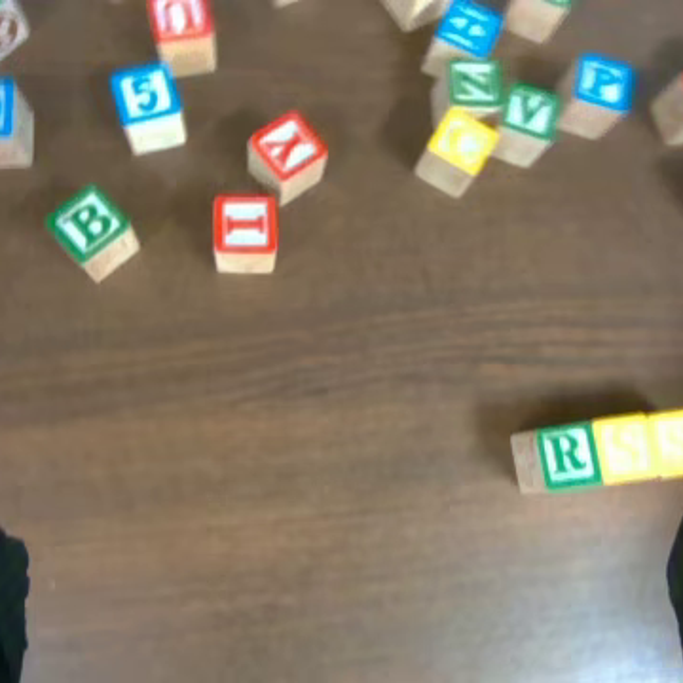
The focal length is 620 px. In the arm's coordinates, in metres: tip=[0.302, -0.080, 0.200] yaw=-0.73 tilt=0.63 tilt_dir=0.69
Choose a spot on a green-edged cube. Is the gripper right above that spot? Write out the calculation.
Green-edged cube: pixel (90, 224)
Going straight down, the gripper lands at: (277, 483)
Error right in the image ≈ -0.093 m
Error up in the image ≈ 0.121 m
Image right, in the arm's axes = (cos(yaw), sin(yaw)) = (cos(-0.73), sin(-0.73)) = (0.745, -0.667)
Image up, in the arm's axes = (-sin(yaw), cos(yaw)) = (0.667, 0.745)
Move = error right * image right + error up * image up = -0.093 * (0.745, -0.667) + 0.121 * (0.667, 0.745) = (0.011, 0.152) m
Target = tip + move = (0.302, -0.080) + (0.011, 0.152) = (0.313, 0.072) m
Distance to move = sqrt(0.011^2 + 0.152^2) = 0.152 m
Lined up (within 0.02 m)? 0.152 >= 0.02, so no
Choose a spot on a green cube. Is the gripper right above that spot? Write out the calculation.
Green cube: pixel (566, 444)
Going straight down, the gripper lands at: (277, 483)
Error right in the image ≈ 0.138 m
Error up in the image ≈ 0.019 m
Image right, in the arm's axes = (cos(yaw), sin(yaw)) = (cos(-0.73), sin(-0.73)) = (0.745, -0.667)
Image up, in the arm's axes = (-sin(yaw), cos(yaw)) = (0.667, 0.745)
Move = error right * image right + error up * image up = 0.138 * (0.745, -0.667) + 0.019 * (0.667, 0.745) = (0.115, -0.078) m
Target = tip + move = (0.302, -0.080) + (0.115, -0.078) = (0.417, -0.158) m
Distance to move = sqrt(0.115^2 + (-0.078)^2) = 0.139 m
Lined up (within 0.02 m)? 0.139 >= 0.02, so no
